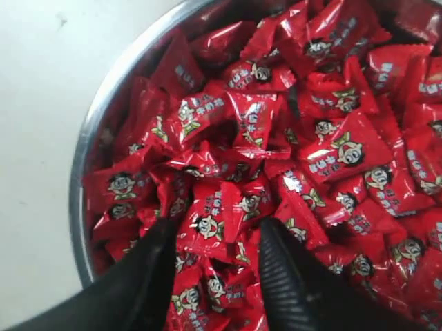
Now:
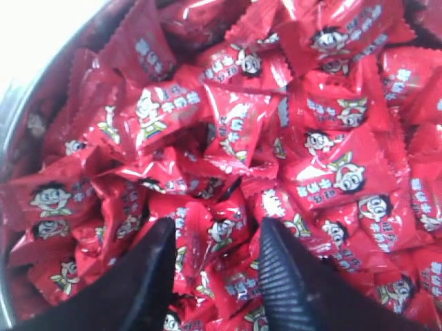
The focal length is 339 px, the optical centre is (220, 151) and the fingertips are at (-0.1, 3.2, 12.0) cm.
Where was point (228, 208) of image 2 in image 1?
[254, 187]
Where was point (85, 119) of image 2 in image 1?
[142, 127]
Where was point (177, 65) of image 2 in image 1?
[206, 80]
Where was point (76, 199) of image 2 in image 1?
[139, 185]
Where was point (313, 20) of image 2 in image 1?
[303, 35]
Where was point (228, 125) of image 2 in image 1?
[247, 119]
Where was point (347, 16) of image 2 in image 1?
[328, 28]
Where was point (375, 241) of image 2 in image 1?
[383, 207]
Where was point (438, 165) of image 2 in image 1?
[426, 137]
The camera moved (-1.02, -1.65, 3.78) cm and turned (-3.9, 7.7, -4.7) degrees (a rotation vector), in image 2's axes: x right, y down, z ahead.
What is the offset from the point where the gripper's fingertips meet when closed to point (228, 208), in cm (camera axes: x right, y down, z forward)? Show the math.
In image 1: (254, 187)
Lens distortion: small
Corrected for the turn = (254, 187) rotated by (3.9, -7.7, 4.7) degrees = (206, 164)
Parallax in y = 164 - 208 = -44 px
Pixels from centre = 164 - 151 = 13 px
Depth = (focal length * move down - pixels from centre * move ahead) / parallax = (339 * (-1.65) - 13 * 3.78) / (-44) = (-559.35 - 49.14) / (-44) = -608.49 / (-44) = 13.8 cm
Right of the camera = (x - centre x) * depth / focal length = (228 - 220) * 13.8 / 339 = 0.3 cm
Down from the camera = (y - centre y) * depth / focal length = (208 - 151) * 13.8 / 339 = 2.3 cm
From the fingertips = (right, down, depth) - fingertips = (0.3, 2.3, 13.8) - (-0.1, 3.2, 12.0) = (0.4, -0.9, 1.8) cm
Is that point where the fingertips would close? no
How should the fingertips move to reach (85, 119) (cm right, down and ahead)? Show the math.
In image 1: (142, 127)
Lens distortion: small
Corrected for the turn = (142, 127) rotated by (3.9, -7.7, 4.7) degrees = (95, 94)
Parallax in y = 94 - 119 = -25 px
Pixels from centre = 94 - 151 = -57 px
Depth = (focal length * move down - pixels from centre * move ahead) / parallax = (339 * (-1.65) - (-57) * 3.78) / (-25) = (-559.35 - (-215.46)) / (-25) = -343.89 / (-25) = 13.8 cm
Right of the camera = (x - centre x) * depth / focal length = (85 - 220) * 13.8 / 339 = -5.5 cm
Down from the camera = (y - centre y) * depth / focal length = (119 - 151) * 13.8 / 339 = -1.3 cm
From the fingertips = (right, down, depth) - fingertips = (-5.5, -1.3, 13.8) - (-0.1, 3.2, 12.0) = (-5.4, -4.5, 1.8) cm
Is that point where the fingertips would close? no
